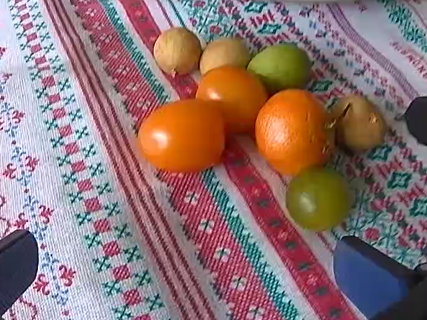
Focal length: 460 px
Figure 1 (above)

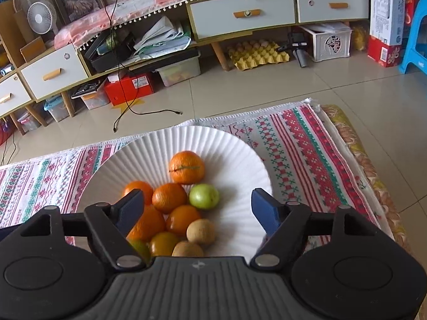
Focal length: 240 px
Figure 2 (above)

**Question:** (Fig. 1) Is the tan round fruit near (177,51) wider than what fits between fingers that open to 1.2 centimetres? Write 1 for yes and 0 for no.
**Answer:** 1

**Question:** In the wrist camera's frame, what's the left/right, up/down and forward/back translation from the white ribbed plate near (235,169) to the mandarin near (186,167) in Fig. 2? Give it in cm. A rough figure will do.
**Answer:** 5 centimetres left / 0 centimetres up / 0 centimetres back.

